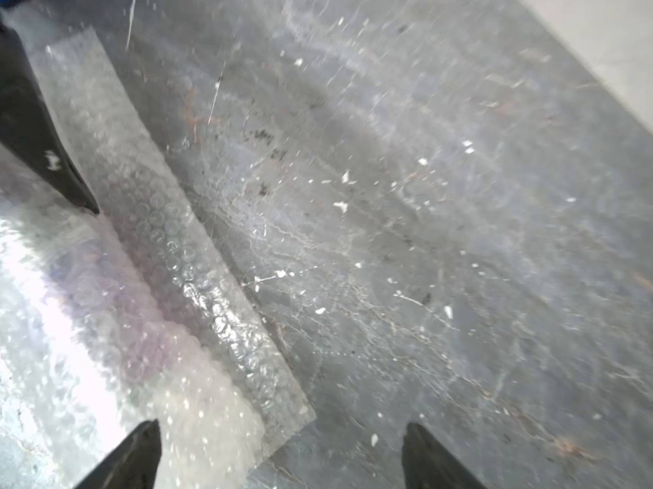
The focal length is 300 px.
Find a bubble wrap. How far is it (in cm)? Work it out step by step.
Location: (125, 171)
Endpoints: (53, 45), (284, 442)
Span in pixels = √((284 − 53)² + (442 − 45)²) = 459 px
Physical span ≈ 31.8 cm
Distance = focal length × physical span / span in pixels = 300 × 31.8 / 459 = 20.8 cm
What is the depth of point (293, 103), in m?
0.258
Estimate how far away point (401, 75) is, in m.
0.292
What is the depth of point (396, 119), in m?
0.275
